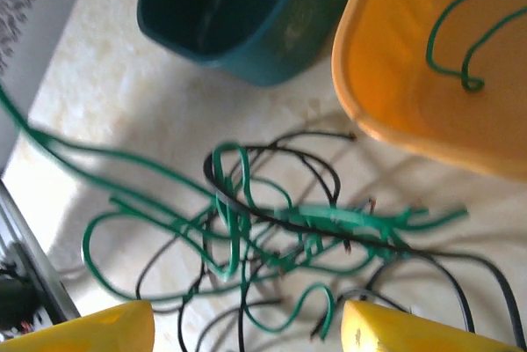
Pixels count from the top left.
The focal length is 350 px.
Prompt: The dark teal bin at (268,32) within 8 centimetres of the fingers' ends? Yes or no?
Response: no

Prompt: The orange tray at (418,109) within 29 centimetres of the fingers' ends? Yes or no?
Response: yes

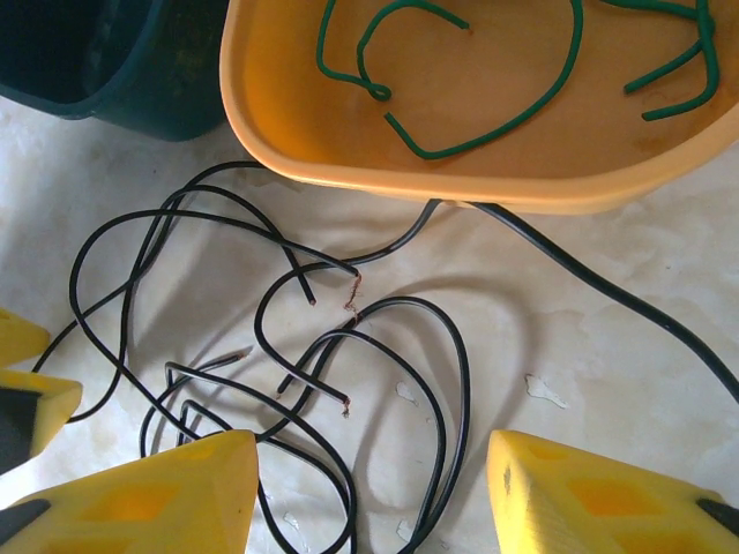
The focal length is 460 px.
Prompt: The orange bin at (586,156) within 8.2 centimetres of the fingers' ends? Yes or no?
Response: no

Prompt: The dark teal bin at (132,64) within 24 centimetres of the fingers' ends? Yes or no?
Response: yes

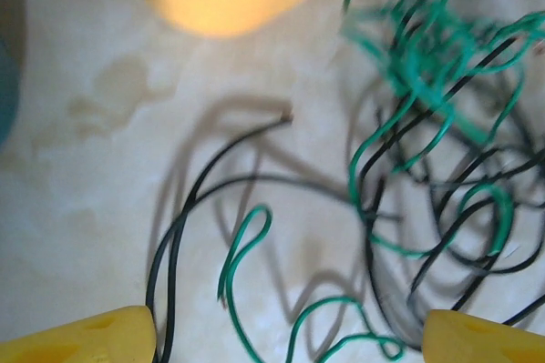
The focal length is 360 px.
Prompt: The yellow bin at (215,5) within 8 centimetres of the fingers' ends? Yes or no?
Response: no

